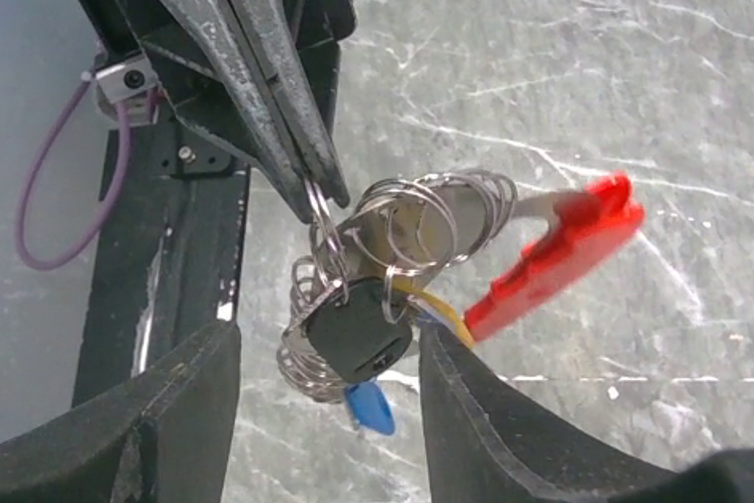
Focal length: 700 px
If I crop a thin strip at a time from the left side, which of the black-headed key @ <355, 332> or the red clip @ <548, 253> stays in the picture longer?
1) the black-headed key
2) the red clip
2)
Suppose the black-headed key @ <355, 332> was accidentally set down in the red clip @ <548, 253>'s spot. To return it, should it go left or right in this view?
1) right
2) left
2)
